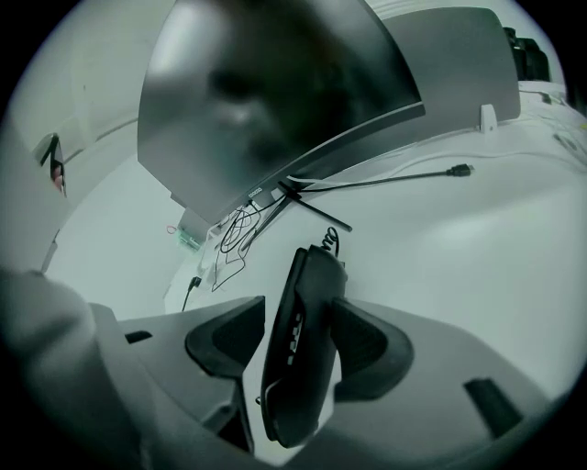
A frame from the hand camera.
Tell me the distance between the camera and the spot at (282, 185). Approx. 372 mm.
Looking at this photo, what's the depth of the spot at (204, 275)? Approx. 421 mm.
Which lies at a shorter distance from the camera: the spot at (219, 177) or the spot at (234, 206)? The spot at (219, 177).
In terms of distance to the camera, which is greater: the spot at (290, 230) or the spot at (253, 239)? The spot at (253, 239).
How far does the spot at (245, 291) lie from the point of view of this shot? Approx. 277 mm.
